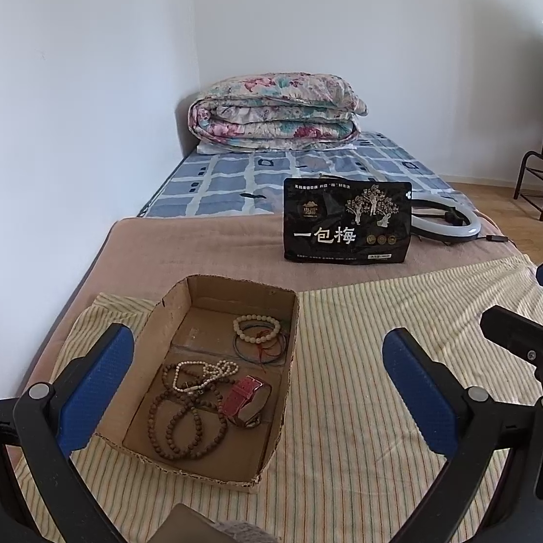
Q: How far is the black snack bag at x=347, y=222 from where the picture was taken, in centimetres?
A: 51.8 centimetres
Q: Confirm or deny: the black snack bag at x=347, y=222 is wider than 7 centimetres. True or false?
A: True
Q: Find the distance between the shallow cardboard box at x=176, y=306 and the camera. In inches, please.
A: 16.0 inches
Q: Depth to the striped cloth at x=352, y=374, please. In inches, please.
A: 13.3 inches
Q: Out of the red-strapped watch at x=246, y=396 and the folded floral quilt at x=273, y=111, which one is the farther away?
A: The folded floral quilt
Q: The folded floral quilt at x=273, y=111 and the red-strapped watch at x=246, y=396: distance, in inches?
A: 43.8 inches
